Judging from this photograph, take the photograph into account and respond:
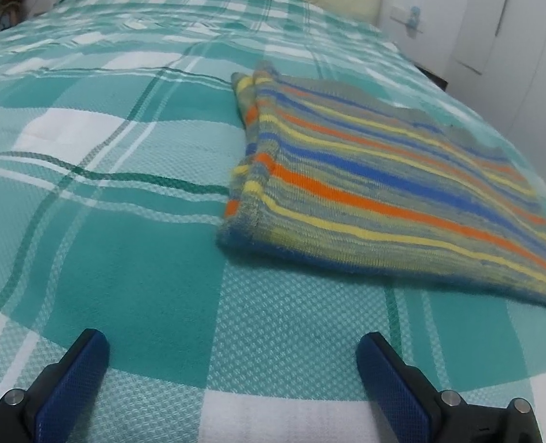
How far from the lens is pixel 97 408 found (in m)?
0.066

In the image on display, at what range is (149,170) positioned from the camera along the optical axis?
0.146m

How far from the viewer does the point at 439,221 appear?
0.159 metres

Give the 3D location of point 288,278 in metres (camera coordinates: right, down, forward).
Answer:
(0.006, 0.023, 0.117)

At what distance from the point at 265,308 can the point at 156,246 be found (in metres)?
0.050

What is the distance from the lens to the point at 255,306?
0.104 metres

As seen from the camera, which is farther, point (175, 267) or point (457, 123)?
point (457, 123)

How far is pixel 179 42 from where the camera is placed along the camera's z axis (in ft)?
1.206

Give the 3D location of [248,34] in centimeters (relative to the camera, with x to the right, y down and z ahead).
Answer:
(-3.8, -40.0, 54.0)

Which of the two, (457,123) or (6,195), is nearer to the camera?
(6,195)

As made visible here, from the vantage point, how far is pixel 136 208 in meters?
0.125

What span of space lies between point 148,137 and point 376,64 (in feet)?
2.056

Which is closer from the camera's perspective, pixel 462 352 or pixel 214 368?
pixel 214 368

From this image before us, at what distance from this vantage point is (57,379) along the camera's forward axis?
0.057m

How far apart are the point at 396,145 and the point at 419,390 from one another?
0.634 feet

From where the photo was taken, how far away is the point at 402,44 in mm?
1520

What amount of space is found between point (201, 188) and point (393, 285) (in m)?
0.105
